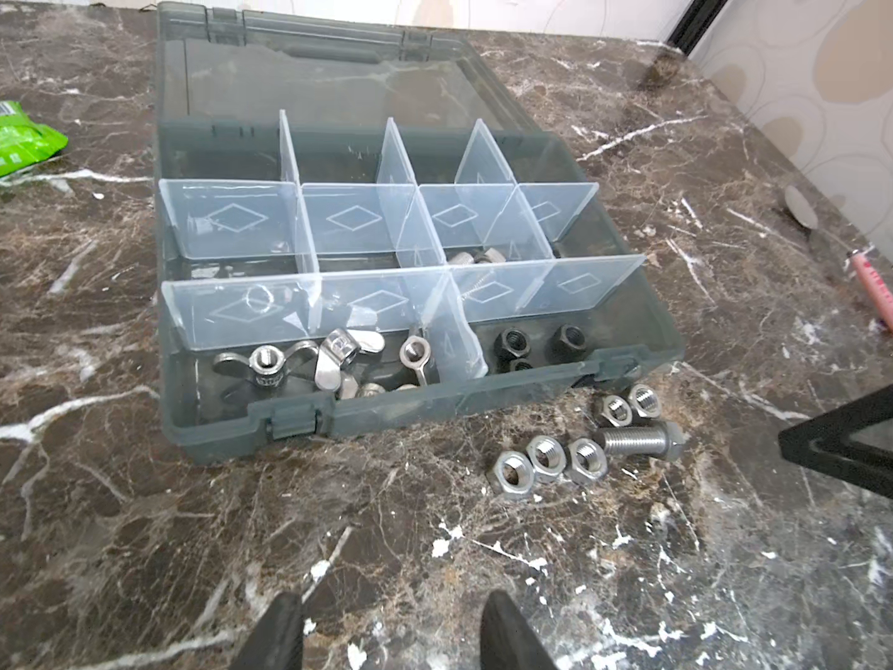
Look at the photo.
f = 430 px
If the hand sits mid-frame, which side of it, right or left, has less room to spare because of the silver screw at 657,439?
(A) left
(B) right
B
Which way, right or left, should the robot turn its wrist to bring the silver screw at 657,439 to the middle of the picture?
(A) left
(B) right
B
